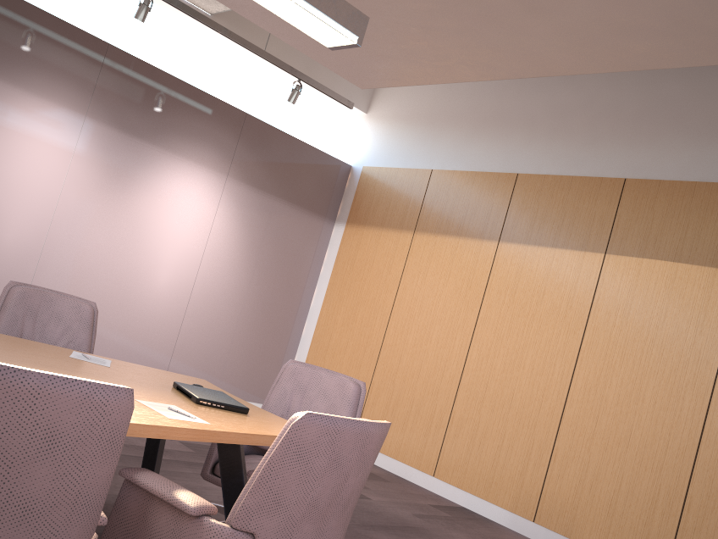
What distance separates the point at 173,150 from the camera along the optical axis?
7248 millimetres

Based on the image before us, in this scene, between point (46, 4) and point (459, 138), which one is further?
point (459, 138)

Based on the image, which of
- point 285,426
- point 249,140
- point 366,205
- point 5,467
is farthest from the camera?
point 366,205

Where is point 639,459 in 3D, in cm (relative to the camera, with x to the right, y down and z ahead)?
(208, 141, 557)

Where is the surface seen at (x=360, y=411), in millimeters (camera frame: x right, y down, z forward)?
(6, 737, 3896)

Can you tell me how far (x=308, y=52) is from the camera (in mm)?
5650

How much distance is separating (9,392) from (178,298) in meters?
6.26

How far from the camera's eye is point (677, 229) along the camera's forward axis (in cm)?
584

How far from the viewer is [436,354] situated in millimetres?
7170

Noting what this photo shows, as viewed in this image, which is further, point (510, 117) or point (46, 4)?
point (510, 117)

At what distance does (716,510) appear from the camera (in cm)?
512

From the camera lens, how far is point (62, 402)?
4.64ft

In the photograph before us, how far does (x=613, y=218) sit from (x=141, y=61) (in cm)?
443

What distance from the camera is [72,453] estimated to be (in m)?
1.46

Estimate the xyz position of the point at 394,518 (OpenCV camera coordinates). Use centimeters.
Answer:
(26, 177, 534)

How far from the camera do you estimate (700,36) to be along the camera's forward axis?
3.80 meters

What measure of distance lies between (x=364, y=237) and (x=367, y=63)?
302 cm

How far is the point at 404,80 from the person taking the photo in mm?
5635

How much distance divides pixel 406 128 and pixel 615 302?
3.29 metres

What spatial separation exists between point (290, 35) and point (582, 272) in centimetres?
305

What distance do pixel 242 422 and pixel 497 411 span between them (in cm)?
416

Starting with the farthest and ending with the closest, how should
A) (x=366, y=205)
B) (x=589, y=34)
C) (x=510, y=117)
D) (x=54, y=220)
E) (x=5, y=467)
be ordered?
(x=366, y=205) → (x=510, y=117) → (x=54, y=220) → (x=589, y=34) → (x=5, y=467)

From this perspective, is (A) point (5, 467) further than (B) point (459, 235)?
No
